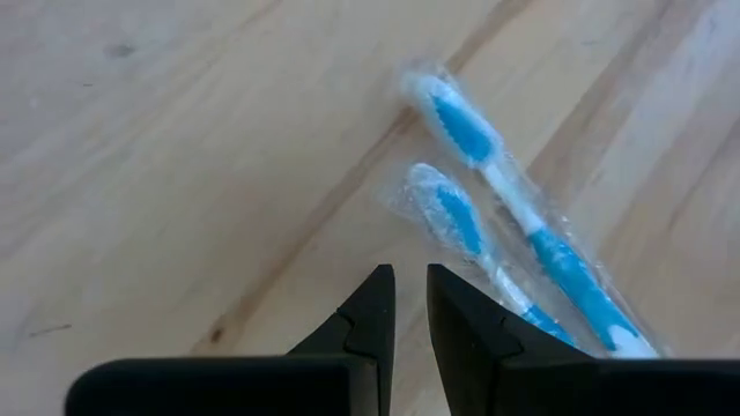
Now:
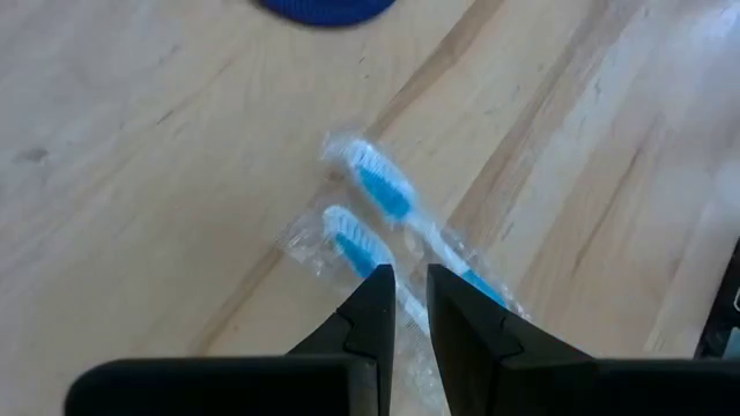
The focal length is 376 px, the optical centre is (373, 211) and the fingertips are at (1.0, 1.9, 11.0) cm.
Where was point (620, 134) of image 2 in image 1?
[735, 78]
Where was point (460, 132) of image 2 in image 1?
[553, 64]
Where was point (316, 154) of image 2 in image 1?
[386, 90]
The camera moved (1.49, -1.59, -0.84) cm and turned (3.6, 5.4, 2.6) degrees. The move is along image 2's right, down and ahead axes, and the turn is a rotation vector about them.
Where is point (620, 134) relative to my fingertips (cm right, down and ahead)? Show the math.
In image 1: (735, 78)
Lens distortion: small
Without the rotation = (735, 78) rotated by (-3.6, -5.4, -2.6) degrees = (661, 99)
Parallax in x = 661 − 620 = 41 px
Pixels from centre = 661 − 373 = 288 px
Depth = (focal length × move right − pixels from centre × move ahead) / parallax = (376 × 1.49 − 288 × (-0.84)) / 41 = (560.24 − (-241.92)) / 41 = 802.16 / 41 = 19.6 cm
Right of the camera ≈ 13.1 cm
Down from the camera ≈ -4.1 cm
From the fingertips = (right, down, depth) − fingertips = (13.1, -4.1, 19.6) − (1.0, 1.9, 11.0) = (12.1, -6.0, 8.6) cm
Between the fingers? no
